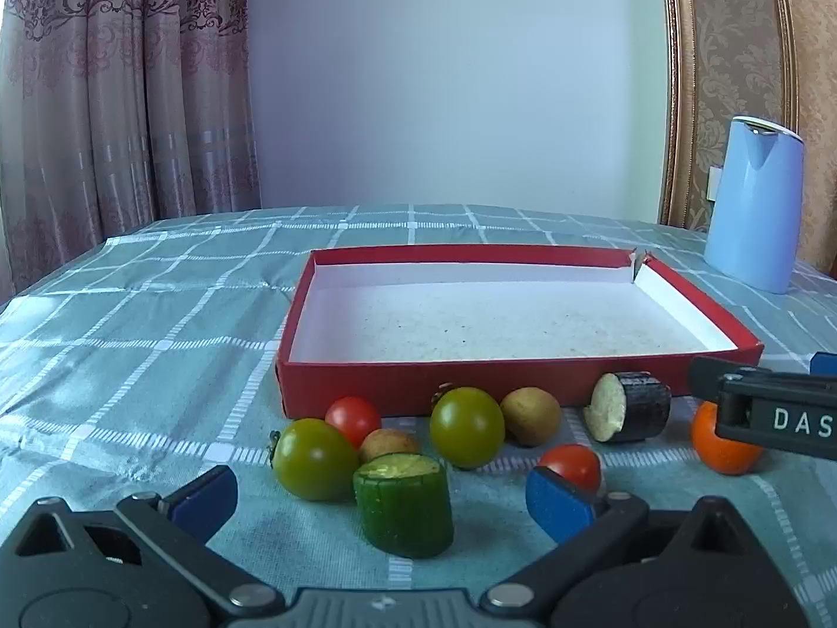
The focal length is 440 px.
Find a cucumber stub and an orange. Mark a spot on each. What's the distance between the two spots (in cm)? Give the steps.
Cucumber stub: pixel (402, 496), depth: about 13.8 cm
Orange: pixel (727, 456), depth: about 16.4 cm
Gap in the image plane: about 16.3 cm
Depth gap = 16.4 - 13.8 = 2.6 cm
Total distance = sqrt(gap in the image plane^2 + depth gap^2) = sqrt(16.3^2 + 2.6^2) = 16.5 cm
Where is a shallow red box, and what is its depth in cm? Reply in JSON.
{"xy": [383, 326], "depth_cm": 30.9}
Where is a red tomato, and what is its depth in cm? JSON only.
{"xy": [573, 462], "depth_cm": 16.4}
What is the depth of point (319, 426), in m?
0.171
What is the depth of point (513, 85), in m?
0.971
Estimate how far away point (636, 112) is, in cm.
88.0
